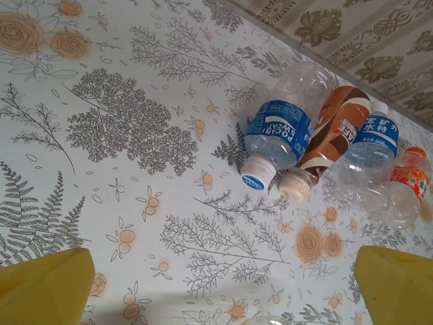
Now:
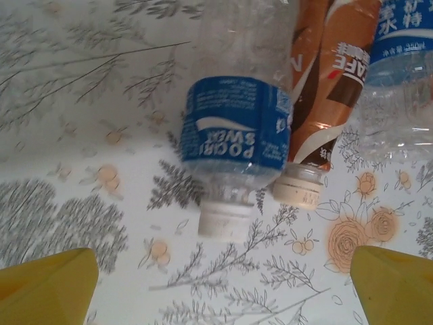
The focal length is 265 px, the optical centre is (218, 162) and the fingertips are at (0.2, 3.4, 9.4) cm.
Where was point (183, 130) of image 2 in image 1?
[254, 120]
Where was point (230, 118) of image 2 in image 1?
[286, 120]
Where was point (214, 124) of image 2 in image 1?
[277, 120]
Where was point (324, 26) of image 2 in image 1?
[339, 108]
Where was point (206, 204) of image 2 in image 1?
[253, 158]
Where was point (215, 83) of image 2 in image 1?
[283, 103]
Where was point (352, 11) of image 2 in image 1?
[354, 108]
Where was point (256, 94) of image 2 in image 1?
[301, 116]
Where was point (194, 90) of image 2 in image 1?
[269, 103]
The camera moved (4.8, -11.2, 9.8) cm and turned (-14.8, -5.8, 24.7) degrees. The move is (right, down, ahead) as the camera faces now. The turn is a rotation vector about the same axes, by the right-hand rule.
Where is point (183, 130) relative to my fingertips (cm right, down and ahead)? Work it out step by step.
In image 1: (254, 120)
Lens distortion: small
Corrected for the turn = (254, 120) rotated by (14.8, 5.8, -24.7) degrees = (247, 27)
Disparity in y = 27 - 130 = -103 px
Pixels from centre = 27 - 162 = -135 px
Depth = (focal length × move down - pixels from centre × move ahead) / disparity = (265 × (-11.2) - (-135) × 9.8) / (-103) = (-2968 - (-1323)) / (-103) = -1645 / (-103) = 16.0 cm
Right of the camera = (x - centre x) × depth / focal length = (183 - 218) × 16.0 / 265 = -2.1 cm
Down from the camera = (y - centre y) × depth / focal length = (130 - 162) × 16.0 / 265 = -1.9 cm
Offset = (right, down, depth) - fingertips = (-2.1, -1.9, 16.0) - (0.2, 3.4, 9.4) = (-2.3, -5.3, 6.6) cm
Between the fingers? no
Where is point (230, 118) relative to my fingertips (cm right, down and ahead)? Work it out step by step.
In image 1: (286, 120)
Lens distortion: small
Corrected for the turn = (286, 120) rotated by (14.8, 5.8, -24.7) degrees = (280, 10)
Disparity in y = 10 - 118 = -108 px
Pixels from centre = 10 - 162 = -152 px
Depth = (focal length × move down - pixels from centre × move ahead) / disparity = (265 × (-11.2) - (-152) × 9.8) / (-108) = (-2968 - (-1489.6)) / (-108) = -1478.4 / (-108) = 13.7 cm
Right of the camera = (x - centre x) × depth / focal length = (230 - 218) × 13.7 / 265 = 0.6 cm
Down from the camera = (y - centre y) × depth / focal length = (118 - 162) × 13.7 / 265 = -2.3 cm
Offset = (right, down, depth) - fingertips = (0.6, -2.3, 13.7) - (0.2, 3.4, 9.4) = (0.4, -5.7, 4.3) cm
Between the fingers? no
